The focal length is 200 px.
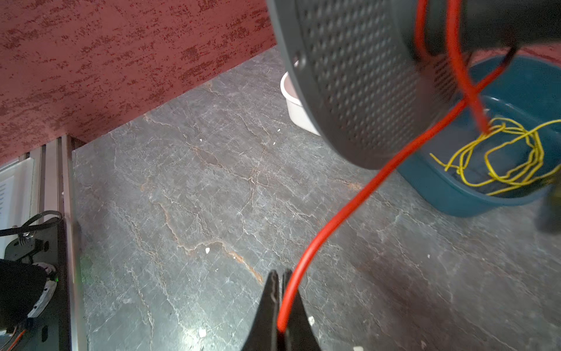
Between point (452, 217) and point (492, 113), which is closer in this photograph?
point (452, 217)

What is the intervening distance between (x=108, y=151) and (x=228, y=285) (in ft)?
1.114

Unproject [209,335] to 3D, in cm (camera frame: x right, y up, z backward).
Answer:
(-7.1, -16.3, -20.8)

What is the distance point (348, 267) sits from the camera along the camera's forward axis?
0.226m

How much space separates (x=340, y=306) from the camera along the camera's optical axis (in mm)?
207

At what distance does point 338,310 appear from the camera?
20.6cm

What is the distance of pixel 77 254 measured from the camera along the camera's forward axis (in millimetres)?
274

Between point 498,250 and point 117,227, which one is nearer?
point 498,250

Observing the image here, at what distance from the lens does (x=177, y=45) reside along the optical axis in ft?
1.449

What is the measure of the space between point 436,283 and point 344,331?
0.358 feet

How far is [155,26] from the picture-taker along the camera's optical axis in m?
0.400

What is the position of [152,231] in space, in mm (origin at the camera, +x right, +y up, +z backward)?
(-176, -81, -279)

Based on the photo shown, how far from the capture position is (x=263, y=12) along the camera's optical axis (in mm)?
508

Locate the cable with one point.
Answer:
[349,213]

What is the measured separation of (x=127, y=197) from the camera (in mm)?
314

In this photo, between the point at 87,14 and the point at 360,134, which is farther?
the point at 87,14

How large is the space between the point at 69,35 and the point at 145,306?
43.5 cm

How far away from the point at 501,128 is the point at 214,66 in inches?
22.65

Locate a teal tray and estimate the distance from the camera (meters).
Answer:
[455,200], 0.208 meters
